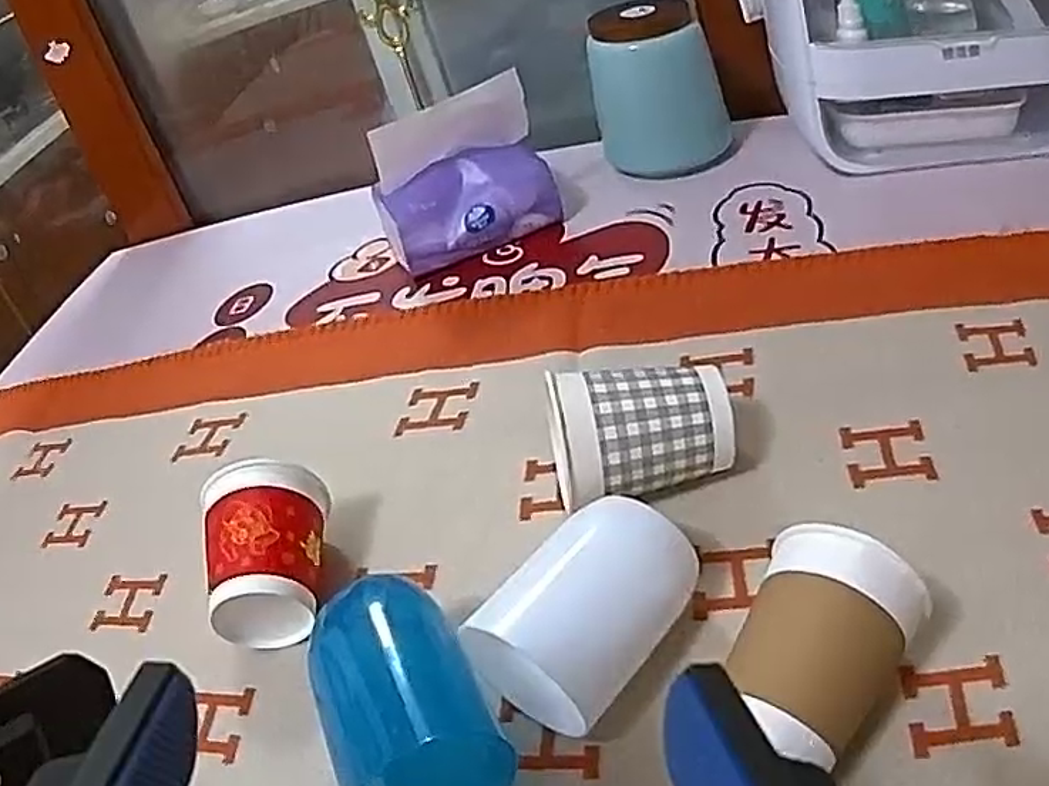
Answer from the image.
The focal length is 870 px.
Input: Is the white cup at [581, 615]'s pixel column index in the image lower than the blue plastic cup at [403, 715]'s?
Output: no
Input: Were the photo reflected across its horizontal midline, where would the red paper cup at [265, 551] end up, right or left?
Output: left
Input: Which of the blue plastic cup at [403, 715] or the grey checked cup at [645, 430] leaves more empty space between itself and the top of the image?
Output: the blue plastic cup
Input: Turn the picture a full 360 degrees. Is the red paper cup at [265, 551] now to the left or right of the brown paper cup at [827, 637]?
Output: left
Input: If the aim is to nudge the brown paper cup at [827, 637] so it ends up further from the white cup at [581, 615], should the gripper contact the brown paper cup at [827, 637] on its left or right side from the camera's perspective?
Output: left
Input: To crop the grey checked cup at [645, 430] out of the photo while keeping the blue plastic cup at [403, 715], which edge should you trim from: top or bottom?
Output: top
